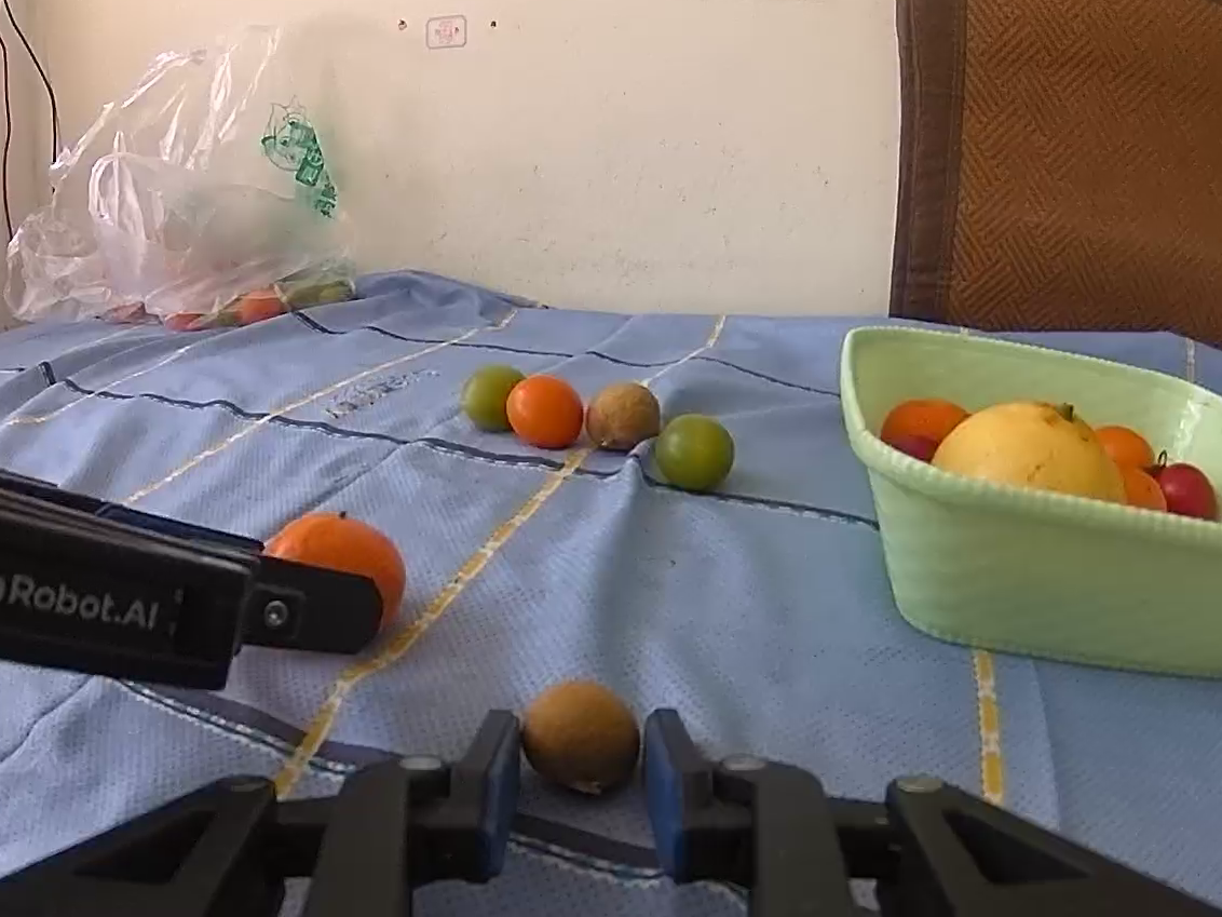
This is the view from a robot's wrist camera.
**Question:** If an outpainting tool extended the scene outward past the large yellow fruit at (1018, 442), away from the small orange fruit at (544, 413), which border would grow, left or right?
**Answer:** right

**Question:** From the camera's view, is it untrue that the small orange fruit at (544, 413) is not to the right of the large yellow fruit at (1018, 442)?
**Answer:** no

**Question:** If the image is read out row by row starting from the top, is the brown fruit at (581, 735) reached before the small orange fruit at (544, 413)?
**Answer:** no

